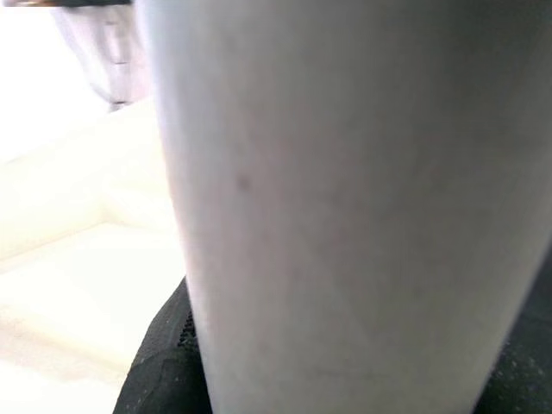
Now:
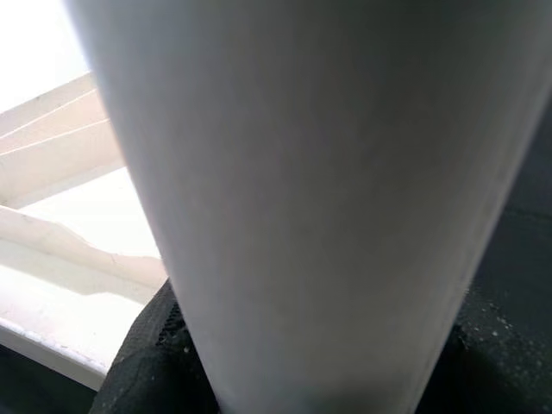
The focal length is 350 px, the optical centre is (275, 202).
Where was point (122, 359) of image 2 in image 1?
on the gripper
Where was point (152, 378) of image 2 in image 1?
on the gripper
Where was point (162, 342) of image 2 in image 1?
on the gripper
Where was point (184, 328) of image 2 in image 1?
on the gripper
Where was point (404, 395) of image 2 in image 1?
out of view
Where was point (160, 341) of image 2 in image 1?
on the gripper
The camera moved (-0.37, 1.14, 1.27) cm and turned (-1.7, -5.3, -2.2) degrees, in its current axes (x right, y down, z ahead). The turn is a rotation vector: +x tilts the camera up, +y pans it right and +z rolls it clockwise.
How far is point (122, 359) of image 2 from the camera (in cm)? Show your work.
In image 1: it moves with the camera, so can't triangulate
Depth ≈ 6.0 cm
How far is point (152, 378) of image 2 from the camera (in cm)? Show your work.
In image 1: it moves with the camera, so can't triangulate
Depth ≈ 5.7 cm
